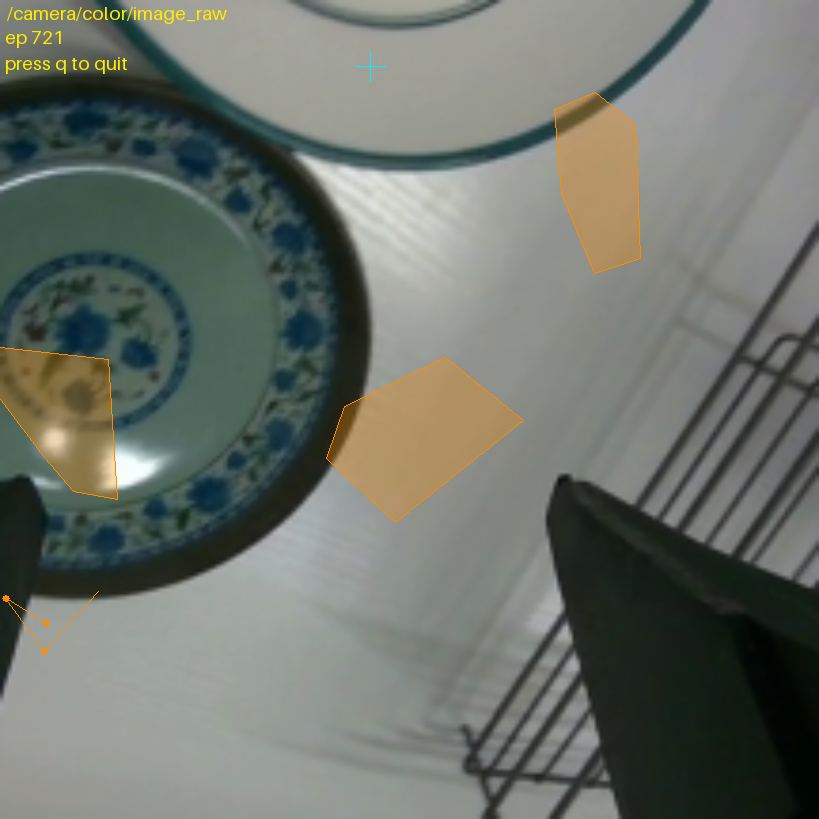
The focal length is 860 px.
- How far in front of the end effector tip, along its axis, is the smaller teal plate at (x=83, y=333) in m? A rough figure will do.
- 0.08 m
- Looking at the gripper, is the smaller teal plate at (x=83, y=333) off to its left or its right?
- Left
